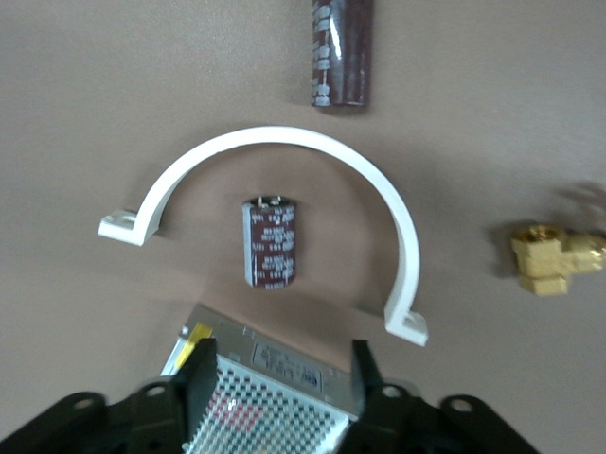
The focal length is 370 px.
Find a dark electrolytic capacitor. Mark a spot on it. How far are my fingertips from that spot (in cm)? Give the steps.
Where the fingertips would meet: at (283, 369), depth ≈ 16.4 cm
Dark electrolytic capacitor: at (268, 215), depth ≈ 19.3 cm
Forward = object depth - fingertip depth = 19.3 - 16.4 = 2.9 cm
Right of the fingertips ≈ -0.9 cm
Down from the fingertips ≈ -7.1 cm
Total distance = √(forward² + right² + down²) = √(2.9² + (-0.9)² + (-7.1)²) = 7.7 cm
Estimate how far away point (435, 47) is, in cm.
18.9
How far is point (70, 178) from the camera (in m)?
0.21
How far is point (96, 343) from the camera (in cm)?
25.1
